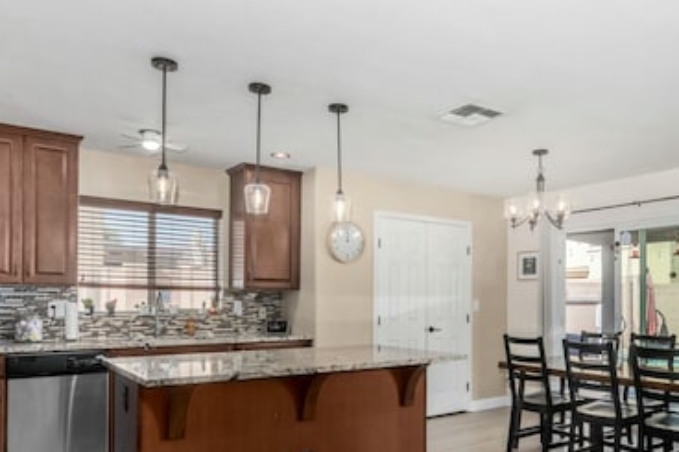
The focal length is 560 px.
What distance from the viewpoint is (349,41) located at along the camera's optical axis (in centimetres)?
282

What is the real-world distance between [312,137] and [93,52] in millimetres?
1715

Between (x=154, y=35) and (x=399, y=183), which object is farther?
(x=399, y=183)

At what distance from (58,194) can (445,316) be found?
12.4 ft

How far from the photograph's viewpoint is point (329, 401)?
3200 millimetres

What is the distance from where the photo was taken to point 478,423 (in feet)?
17.8

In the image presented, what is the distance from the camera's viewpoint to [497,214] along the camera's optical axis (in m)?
6.62

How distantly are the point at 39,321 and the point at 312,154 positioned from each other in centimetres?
249

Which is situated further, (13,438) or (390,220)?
(390,220)

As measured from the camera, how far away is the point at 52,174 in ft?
14.9

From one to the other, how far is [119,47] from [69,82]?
68cm

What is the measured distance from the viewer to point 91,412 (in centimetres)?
414

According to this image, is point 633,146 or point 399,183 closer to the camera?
point 633,146

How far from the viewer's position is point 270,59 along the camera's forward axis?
307cm

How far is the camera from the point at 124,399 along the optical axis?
290 centimetres

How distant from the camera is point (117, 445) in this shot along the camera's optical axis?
306 centimetres

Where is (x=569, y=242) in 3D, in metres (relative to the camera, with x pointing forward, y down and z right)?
(5.96, 0.18, 2.52)

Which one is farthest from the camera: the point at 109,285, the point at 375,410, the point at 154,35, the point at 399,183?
the point at 399,183

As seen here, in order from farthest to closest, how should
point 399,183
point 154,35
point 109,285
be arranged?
1. point 399,183
2. point 109,285
3. point 154,35

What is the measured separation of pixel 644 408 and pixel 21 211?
4723mm

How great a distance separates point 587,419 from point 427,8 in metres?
2.90

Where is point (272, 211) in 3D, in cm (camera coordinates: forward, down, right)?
(536, -12, -60)

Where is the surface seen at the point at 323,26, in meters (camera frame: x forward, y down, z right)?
(2.69, -0.89, -0.06)
